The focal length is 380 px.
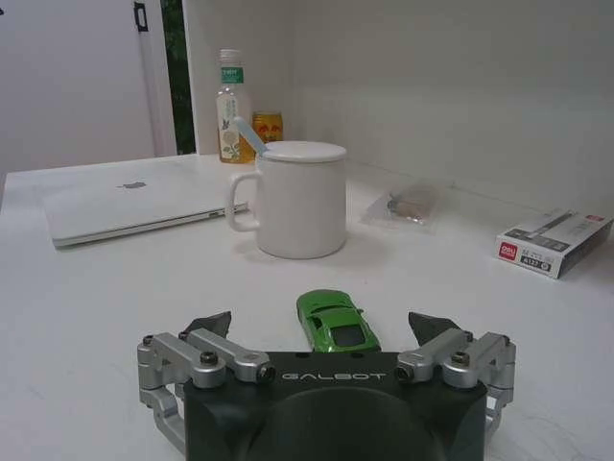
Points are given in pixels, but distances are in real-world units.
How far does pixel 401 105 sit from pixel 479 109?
143mm

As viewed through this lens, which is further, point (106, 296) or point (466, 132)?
point (466, 132)

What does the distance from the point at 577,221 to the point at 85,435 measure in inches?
17.82

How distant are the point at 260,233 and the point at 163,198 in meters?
0.198

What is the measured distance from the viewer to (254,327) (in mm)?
257

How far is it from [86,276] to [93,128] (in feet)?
5.979

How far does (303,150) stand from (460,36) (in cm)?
35.2

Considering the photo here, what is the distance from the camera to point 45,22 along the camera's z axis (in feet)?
5.282

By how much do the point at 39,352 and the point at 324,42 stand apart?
733mm

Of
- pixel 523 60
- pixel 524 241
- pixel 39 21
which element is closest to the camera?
pixel 524 241

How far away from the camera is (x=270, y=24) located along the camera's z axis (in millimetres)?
805

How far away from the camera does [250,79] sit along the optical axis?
820 mm

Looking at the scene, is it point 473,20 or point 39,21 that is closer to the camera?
point 473,20

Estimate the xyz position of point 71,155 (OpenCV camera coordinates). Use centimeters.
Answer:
(-113.1, -38.7, 182.5)

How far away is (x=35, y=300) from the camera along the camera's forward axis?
0.938 feet

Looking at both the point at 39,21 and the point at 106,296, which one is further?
the point at 39,21

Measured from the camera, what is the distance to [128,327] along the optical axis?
0.838 ft

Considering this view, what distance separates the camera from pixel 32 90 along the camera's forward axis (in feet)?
5.452

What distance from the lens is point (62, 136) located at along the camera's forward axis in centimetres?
178.0

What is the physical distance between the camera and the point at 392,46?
24.54 inches

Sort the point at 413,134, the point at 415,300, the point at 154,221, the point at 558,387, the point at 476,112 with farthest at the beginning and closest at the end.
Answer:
the point at 413,134
the point at 476,112
the point at 154,221
the point at 415,300
the point at 558,387

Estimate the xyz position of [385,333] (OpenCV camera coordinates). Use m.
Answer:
(0.055, 0.067, 0.251)

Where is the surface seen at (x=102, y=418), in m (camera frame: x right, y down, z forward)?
(-0.101, 0.092, 0.187)
